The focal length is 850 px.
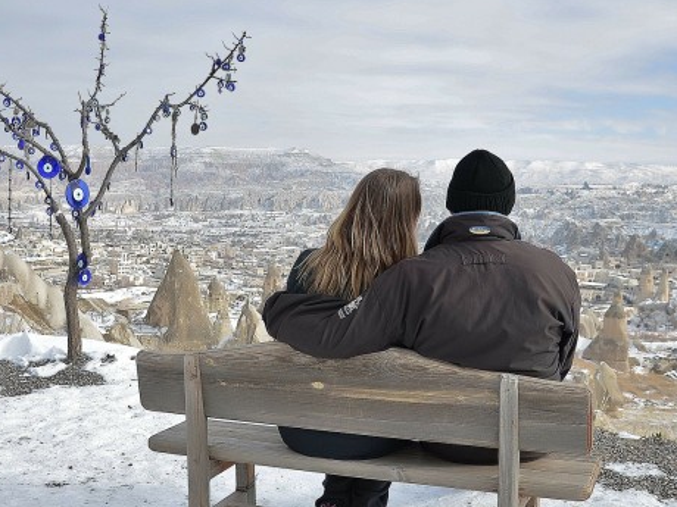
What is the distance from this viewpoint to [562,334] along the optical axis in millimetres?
3559

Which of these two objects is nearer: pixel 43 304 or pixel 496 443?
pixel 496 443

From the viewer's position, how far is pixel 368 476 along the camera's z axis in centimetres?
353

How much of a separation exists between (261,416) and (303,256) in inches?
28.0

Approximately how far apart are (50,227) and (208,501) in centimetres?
551

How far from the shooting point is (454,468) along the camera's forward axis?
136 inches

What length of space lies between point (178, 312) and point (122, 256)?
32.4m

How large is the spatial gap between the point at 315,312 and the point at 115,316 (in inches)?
1054

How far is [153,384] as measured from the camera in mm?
3853

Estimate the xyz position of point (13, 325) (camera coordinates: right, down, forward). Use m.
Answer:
(-5.87, 1.31, 15.53)

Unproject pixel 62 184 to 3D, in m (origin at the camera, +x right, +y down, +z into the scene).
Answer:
(-2.86, -0.71, 8.92)

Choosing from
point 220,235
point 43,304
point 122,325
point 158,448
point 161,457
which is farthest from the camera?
point 220,235

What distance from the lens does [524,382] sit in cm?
319

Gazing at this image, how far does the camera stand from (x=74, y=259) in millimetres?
8375

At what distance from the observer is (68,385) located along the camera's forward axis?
7.81 metres

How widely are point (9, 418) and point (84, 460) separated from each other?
144 centimetres

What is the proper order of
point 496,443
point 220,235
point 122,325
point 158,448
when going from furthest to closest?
point 220,235 → point 122,325 → point 158,448 → point 496,443

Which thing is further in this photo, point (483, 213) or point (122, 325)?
point (122, 325)

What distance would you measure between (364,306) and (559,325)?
818 millimetres

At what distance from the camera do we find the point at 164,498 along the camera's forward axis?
191 inches

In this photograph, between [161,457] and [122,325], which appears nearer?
[161,457]

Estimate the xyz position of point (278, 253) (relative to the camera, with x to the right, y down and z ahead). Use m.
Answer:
(-4.63, 0.01, 66.49)

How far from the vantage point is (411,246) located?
11.7 feet
